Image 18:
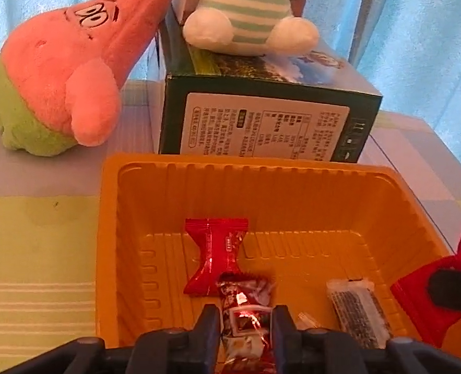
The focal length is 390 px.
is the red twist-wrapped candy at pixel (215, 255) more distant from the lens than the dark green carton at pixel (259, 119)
Nope
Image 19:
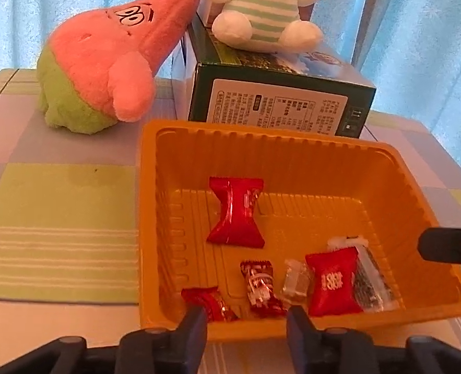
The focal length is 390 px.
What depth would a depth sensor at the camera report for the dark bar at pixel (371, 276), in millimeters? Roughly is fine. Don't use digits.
Three hundred twenty-five millimetres
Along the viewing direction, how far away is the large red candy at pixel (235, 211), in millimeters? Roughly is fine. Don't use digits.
Three hundred forty millimetres
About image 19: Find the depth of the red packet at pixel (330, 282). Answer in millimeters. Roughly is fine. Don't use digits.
Three hundred seven millimetres
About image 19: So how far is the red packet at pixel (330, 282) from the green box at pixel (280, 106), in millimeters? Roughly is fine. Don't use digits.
One hundred ninety-three millimetres
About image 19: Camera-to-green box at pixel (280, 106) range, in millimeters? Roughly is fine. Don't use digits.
Four hundred five millimetres
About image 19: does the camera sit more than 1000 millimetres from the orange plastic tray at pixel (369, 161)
Nope
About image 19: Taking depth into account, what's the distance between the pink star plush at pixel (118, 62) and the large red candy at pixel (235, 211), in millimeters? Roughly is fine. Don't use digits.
Two hundred fourteen millimetres
